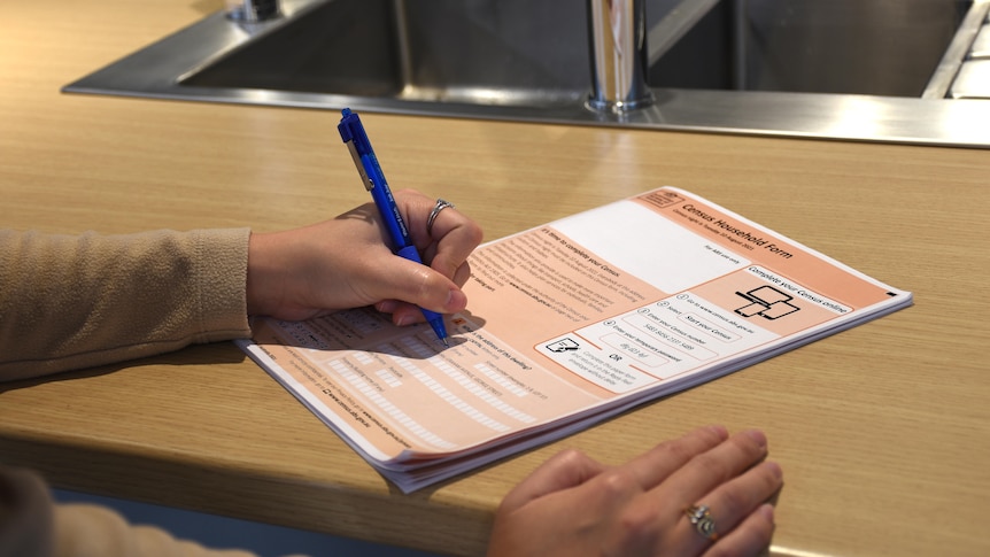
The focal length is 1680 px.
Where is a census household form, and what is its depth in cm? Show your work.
Position in the image: (566, 334)
Opposite edges: (300, 399), (906, 293)
Size in pixels = sqrt((906 - 300)**2 + (399 - 293)**2) = 615 px
Physical size ~ 28.8 cm
Depth = focal length * physical size / size in pixels = 1680 * 28.8 / 615 = 78.7 cm
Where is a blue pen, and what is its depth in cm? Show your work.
Position in the image: (383, 200)
Opposite edges: (343, 110), (447, 345)
Size in pixels = sqrt((447 - 343)**2 + (345 - 110)**2) = 257 px
Physical size ~ 12.6 cm
Depth = focal length * physical size / size in pixels = 1680 * 12.6 / 257 = 82.4 cm
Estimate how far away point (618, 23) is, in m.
1.040
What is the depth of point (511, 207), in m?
0.922
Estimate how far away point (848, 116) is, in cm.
98.8
